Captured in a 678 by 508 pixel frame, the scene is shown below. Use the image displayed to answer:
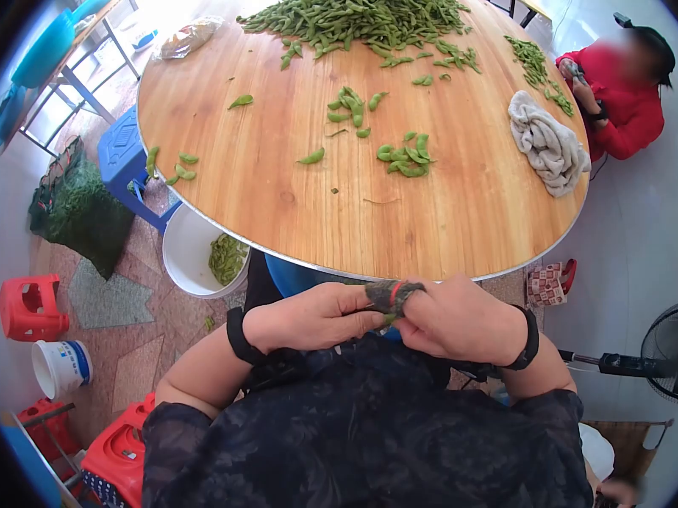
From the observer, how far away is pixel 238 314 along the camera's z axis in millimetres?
244

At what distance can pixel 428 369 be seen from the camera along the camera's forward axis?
362mm

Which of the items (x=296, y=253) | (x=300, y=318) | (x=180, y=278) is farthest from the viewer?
(x=180, y=278)

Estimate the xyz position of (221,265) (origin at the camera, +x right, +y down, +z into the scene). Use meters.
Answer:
(-0.488, 0.045, 1.004)

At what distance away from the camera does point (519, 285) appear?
110.5 centimetres

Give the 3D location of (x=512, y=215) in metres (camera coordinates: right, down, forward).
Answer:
(0.275, -0.063, 0.344)

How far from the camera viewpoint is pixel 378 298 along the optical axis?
0.216 meters

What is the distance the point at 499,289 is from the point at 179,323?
152.6cm

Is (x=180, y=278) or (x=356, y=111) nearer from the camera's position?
(x=356, y=111)

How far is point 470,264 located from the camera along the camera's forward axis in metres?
0.324

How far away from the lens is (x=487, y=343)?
19.0cm

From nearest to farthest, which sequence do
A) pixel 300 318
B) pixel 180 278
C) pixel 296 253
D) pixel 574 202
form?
pixel 300 318, pixel 296 253, pixel 574 202, pixel 180 278

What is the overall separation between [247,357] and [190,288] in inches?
22.75

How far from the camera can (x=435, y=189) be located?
1.099ft

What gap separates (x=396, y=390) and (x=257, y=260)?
1.337 feet

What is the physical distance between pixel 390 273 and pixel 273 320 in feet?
0.505

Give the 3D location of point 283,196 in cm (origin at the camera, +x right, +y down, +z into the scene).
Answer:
(-7.0, -7.2, 31.6)

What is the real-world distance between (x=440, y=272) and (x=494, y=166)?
209 millimetres

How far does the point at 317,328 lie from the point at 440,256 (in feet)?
0.626

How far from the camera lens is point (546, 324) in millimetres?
1068

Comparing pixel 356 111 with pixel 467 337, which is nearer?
pixel 467 337

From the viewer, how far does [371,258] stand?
0.314 m
